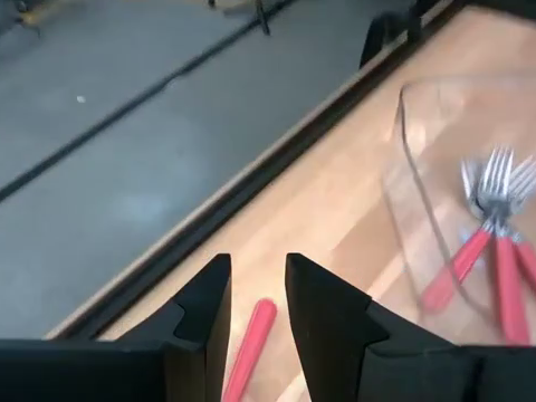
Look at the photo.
In image coordinates where x increases rightward, what sign, positive or negative, does the horizontal displacement from the pink handle located at (266, 308) to the orange handle located at (437, 295) have? positive
Mirror the photo across its vertical centre line. From the pink handle located at (266, 308), which way is the orange handle located at (437, 295) now, left or right? left
